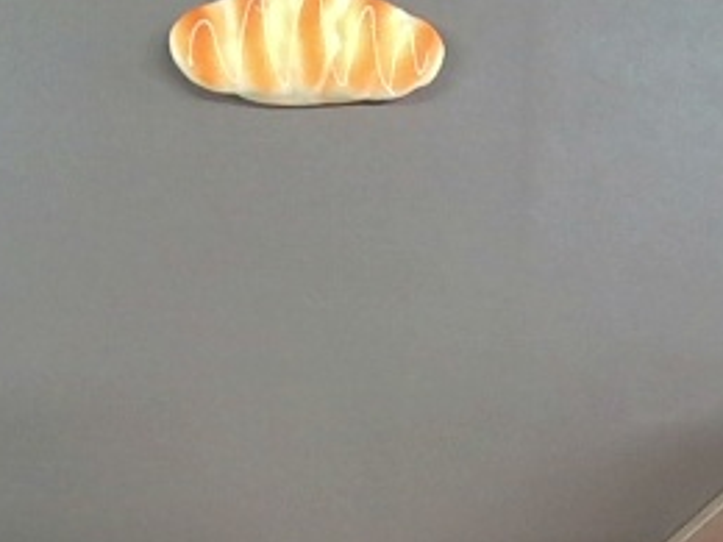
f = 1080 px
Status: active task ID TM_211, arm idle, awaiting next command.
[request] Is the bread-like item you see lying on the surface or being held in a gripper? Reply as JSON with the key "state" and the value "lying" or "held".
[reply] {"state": "lying"}
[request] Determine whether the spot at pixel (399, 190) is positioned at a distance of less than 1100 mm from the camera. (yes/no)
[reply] Yes
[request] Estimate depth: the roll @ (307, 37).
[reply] 514 mm
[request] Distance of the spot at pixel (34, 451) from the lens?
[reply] 557 mm
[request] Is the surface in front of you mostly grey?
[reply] Yes, the surface is mostly grey.
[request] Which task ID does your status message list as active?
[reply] The active task ID is TM_211.
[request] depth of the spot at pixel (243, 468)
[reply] 560 mm
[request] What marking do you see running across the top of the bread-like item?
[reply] It has thin, pale, wavy lines across it, like drizzled icing.
